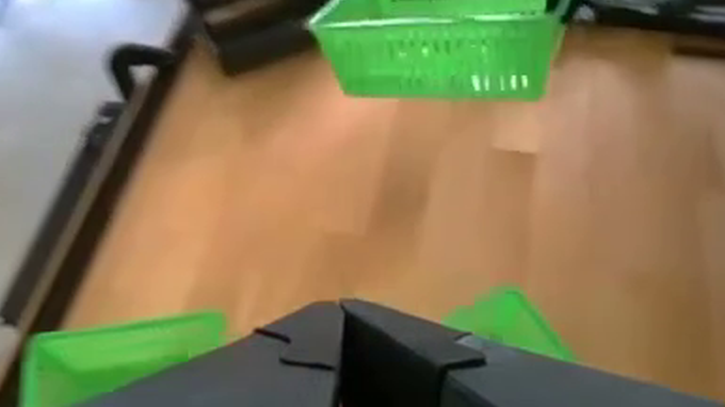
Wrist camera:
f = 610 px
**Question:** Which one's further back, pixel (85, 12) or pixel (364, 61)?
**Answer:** Pixel (85, 12)

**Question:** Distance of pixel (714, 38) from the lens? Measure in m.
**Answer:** Around 0.692 m

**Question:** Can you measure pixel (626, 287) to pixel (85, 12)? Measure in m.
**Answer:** Around 2.305 m

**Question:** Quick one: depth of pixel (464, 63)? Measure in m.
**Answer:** Around 0.391 m

